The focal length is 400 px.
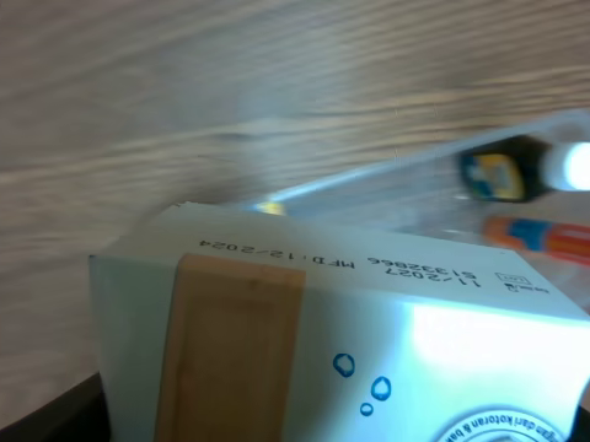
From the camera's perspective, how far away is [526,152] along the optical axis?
0.850 ft

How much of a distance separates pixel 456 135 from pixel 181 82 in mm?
229

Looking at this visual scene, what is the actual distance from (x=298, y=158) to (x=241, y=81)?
7.3 centimetres

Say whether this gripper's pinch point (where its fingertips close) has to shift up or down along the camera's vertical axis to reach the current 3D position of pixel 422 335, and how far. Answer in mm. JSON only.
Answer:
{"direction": "up", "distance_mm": 17}

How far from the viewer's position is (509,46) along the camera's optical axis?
336 millimetres

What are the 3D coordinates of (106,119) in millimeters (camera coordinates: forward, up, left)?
(298, 74, 137)

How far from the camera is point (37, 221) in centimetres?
29.9

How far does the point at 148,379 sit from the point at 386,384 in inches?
1.45

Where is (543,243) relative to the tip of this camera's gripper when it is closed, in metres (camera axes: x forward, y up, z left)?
(0.177, 0.018, -0.172)

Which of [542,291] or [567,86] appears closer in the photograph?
[542,291]

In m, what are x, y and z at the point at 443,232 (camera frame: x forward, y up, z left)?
(0.345, -0.010, -0.131)

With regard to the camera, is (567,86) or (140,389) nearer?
(140,389)

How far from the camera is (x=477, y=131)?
13.39 inches

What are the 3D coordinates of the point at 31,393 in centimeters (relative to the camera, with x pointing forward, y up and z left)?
(31.1, -13.1, 20.0)

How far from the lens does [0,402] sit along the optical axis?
309mm

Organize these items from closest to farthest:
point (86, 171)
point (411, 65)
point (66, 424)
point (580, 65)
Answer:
point (66, 424) < point (86, 171) < point (411, 65) < point (580, 65)

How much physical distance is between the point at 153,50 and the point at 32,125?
0.329ft

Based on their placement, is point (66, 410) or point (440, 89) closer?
point (66, 410)

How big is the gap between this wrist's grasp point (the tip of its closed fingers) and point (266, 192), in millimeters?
234

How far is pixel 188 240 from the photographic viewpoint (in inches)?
2.69

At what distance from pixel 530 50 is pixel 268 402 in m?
0.39

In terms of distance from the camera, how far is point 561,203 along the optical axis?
1.180 ft

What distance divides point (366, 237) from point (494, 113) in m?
0.32

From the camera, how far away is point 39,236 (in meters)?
0.30

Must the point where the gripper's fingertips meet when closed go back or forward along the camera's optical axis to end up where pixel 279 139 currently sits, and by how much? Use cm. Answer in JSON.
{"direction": "forward", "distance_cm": 22.2}

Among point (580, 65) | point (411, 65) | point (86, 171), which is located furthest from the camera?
point (580, 65)

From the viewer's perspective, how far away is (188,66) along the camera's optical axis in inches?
11.91
